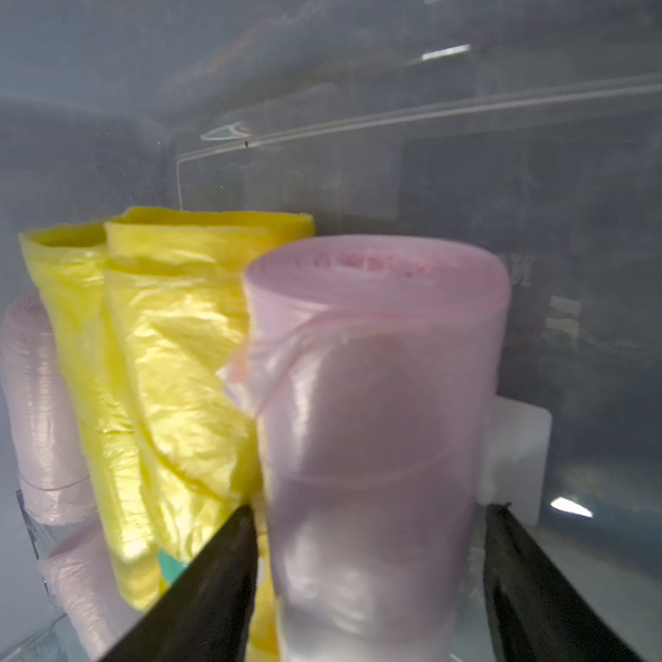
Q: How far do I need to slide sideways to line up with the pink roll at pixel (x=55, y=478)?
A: 175 millimeters to the left.
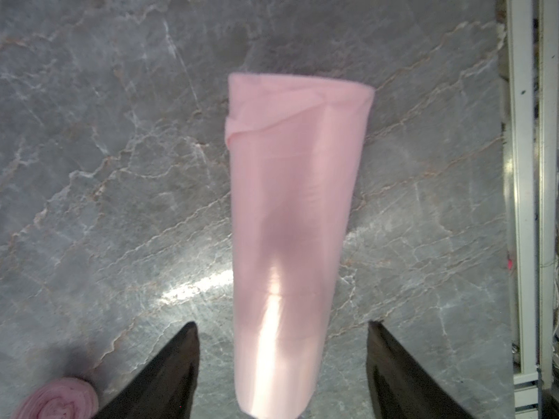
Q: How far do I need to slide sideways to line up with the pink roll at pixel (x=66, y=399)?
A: 141 millimeters to the left.
